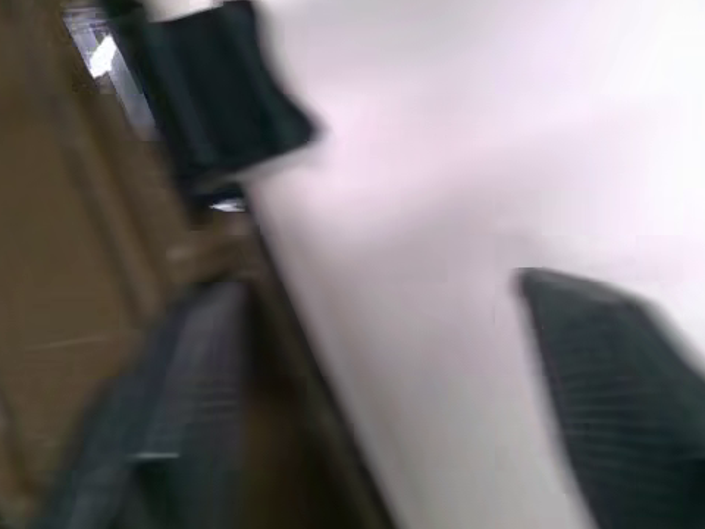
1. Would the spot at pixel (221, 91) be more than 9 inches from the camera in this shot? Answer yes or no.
no
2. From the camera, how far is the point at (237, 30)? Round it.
That's 4 inches.
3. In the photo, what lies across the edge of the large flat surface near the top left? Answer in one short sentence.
A dark, blocky object lies across the edge there.
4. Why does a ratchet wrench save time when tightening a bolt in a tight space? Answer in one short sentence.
It lets you swing the handle back without turning the bolt or lifting the wrench off it.
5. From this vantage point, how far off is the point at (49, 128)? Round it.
Estimated at 4 inches.
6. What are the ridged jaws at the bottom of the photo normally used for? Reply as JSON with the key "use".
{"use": "gripping and holding objects"}
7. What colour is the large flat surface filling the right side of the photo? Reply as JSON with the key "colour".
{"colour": "white"}
